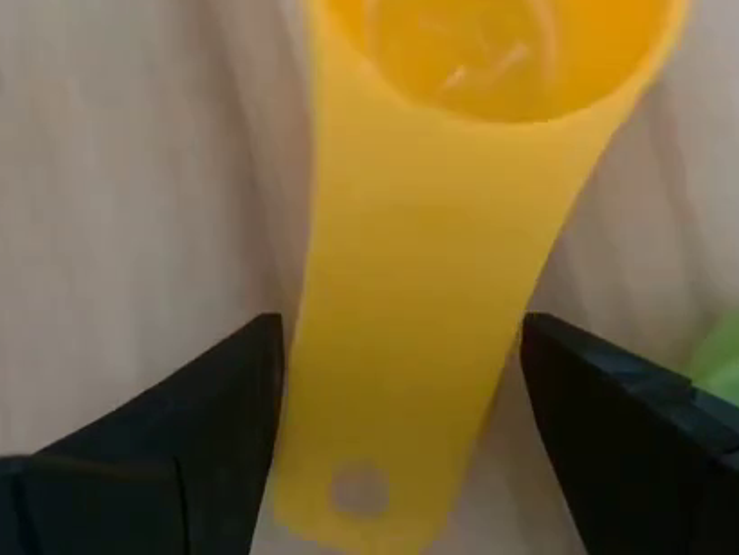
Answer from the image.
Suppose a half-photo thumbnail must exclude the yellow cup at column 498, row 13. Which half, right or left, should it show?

left

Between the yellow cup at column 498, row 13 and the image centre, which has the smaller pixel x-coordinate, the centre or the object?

the centre

